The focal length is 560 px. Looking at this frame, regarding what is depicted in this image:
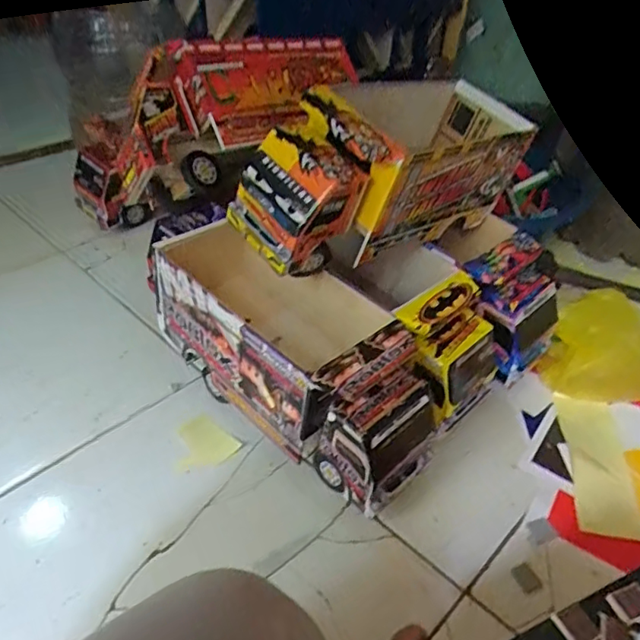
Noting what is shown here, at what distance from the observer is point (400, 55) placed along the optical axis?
1.473 m

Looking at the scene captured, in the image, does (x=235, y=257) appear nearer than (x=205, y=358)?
No

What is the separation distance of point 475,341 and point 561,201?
1.682ft

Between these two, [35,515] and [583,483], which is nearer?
[35,515]

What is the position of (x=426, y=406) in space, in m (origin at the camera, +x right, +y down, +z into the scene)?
(0.106, 0.085, 0.550)

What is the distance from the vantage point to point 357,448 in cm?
51.3

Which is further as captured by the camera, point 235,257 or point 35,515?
point 235,257

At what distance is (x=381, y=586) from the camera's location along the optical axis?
51.8 cm

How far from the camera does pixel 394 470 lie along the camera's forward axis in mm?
532

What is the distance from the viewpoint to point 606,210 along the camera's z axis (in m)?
0.974

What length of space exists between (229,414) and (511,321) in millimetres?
351

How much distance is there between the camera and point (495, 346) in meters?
0.642

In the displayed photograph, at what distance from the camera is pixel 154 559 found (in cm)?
53.7

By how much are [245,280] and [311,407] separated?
0.268 meters

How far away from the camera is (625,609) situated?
37.2cm

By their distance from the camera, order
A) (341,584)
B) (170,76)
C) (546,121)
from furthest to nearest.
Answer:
1. (546,121)
2. (170,76)
3. (341,584)

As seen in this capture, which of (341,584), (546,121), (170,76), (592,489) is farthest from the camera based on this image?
(546,121)

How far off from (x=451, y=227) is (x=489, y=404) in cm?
22.6

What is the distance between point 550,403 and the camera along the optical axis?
0.706 metres

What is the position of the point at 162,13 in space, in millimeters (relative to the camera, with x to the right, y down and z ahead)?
(-336, -654, 1187)

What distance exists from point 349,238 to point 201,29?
3.075 feet

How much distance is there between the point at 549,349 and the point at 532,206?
0.333 meters

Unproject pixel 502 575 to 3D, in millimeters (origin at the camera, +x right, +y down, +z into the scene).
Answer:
(174, 244, 532)
